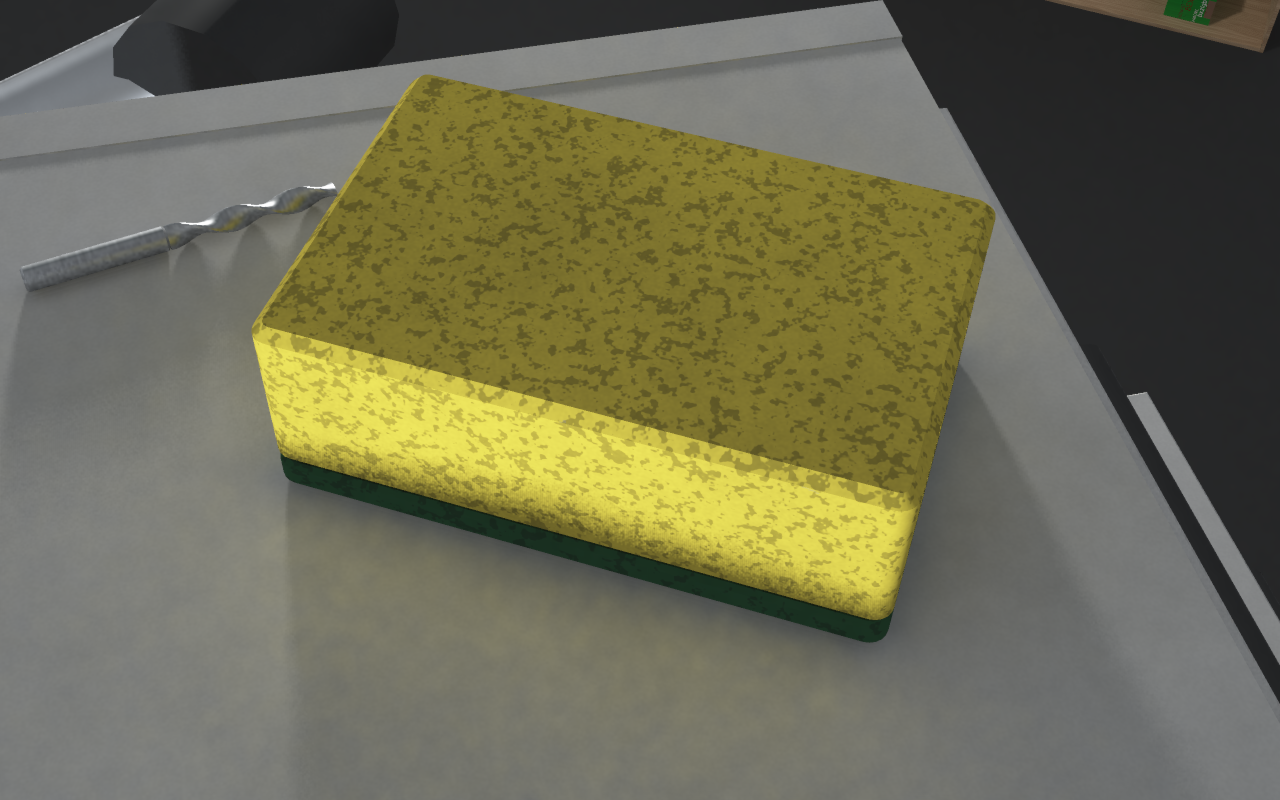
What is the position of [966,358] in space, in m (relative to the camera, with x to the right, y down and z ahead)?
(0.064, -0.008, 0.321)

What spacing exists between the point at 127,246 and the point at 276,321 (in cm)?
7.6

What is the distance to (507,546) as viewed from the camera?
290mm

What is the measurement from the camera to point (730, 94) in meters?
0.372

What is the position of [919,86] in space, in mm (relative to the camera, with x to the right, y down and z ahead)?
(64, -71, 375)

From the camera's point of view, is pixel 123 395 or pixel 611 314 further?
pixel 123 395

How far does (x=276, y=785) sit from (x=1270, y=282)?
201.3cm

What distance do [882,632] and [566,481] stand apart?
5.9cm

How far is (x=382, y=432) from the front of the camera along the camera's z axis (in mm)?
276

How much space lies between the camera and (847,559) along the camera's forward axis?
262 millimetres

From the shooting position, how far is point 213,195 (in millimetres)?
346

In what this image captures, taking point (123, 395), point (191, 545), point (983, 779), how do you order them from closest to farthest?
point (983, 779) → point (191, 545) → point (123, 395)

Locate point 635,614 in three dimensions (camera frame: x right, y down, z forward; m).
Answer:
(-0.001, 0.037, 0.281)

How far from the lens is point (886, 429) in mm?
257

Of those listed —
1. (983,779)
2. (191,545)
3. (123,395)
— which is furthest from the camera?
(123,395)

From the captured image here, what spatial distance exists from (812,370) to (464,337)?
57 mm

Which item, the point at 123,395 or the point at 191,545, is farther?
the point at 123,395

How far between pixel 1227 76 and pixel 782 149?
7.128 feet

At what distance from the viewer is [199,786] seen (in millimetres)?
259

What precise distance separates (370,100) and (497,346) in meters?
0.121

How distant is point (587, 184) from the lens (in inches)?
11.50

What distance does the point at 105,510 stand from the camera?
0.961 ft

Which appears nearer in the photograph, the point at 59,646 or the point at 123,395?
the point at 59,646
